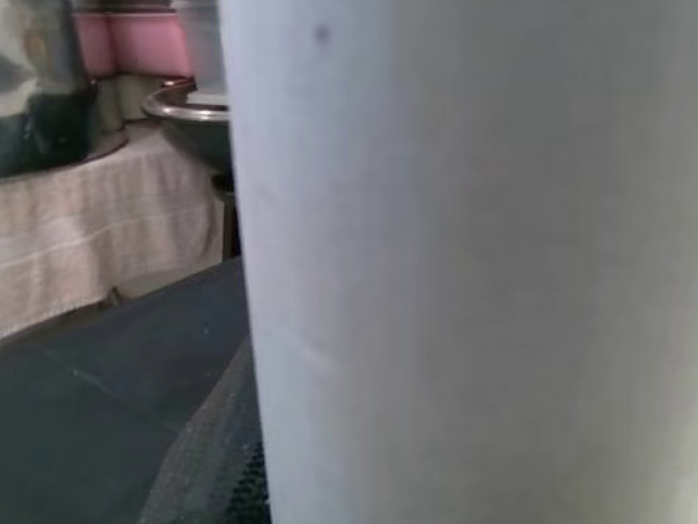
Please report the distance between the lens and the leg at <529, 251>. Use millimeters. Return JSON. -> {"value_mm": 45}
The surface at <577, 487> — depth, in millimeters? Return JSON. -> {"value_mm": 54}
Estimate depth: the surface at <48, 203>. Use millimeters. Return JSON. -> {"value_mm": 821}
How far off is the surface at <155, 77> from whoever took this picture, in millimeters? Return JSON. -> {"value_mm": 948}
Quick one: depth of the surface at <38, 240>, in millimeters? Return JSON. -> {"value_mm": 823}
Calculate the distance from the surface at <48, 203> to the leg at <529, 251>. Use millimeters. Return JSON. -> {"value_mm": 882}
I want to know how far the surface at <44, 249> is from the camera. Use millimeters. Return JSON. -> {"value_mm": 832}
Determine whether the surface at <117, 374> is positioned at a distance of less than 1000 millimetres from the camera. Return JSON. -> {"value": true}
